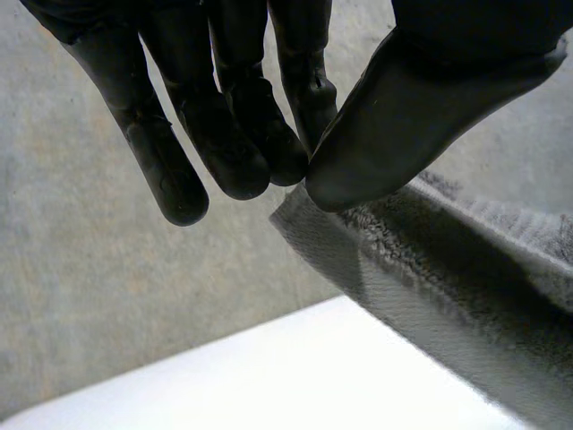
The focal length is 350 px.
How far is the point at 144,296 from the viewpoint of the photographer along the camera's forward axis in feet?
2.10

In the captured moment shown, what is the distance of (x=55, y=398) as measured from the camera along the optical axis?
58.5 cm

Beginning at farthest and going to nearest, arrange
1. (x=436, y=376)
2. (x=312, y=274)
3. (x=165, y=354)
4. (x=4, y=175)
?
(x=312, y=274) > (x=165, y=354) > (x=4, y=175) > (x=436, y=376)

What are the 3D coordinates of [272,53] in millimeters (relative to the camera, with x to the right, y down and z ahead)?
(-31, -345, 732)

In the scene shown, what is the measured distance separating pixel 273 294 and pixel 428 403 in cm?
40.0

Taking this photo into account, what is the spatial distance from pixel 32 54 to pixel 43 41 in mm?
27

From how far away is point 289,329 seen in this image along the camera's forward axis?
672 mm

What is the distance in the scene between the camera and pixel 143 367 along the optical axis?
0.63 meters

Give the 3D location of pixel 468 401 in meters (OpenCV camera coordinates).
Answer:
(0.199, 0.202, 0.382)

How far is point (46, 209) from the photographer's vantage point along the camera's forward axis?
57.6cm

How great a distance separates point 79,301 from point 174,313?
0.528 feet

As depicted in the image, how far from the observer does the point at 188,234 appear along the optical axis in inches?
26.31

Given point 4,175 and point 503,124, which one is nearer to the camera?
point 4,175

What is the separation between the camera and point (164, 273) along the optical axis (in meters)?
0.65

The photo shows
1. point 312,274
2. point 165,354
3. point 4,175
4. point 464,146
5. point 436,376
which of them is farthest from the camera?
point 464,146

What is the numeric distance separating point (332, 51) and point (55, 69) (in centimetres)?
54.2

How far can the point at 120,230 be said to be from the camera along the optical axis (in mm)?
621

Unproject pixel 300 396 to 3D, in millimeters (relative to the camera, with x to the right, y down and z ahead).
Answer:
(17, 229, 449)

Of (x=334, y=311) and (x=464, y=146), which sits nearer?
(x=334, y=311)

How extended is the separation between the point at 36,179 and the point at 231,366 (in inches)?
17.37

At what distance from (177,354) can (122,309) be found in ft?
0.44

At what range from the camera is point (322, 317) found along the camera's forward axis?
2.278ft

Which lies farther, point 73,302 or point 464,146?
point 464,146
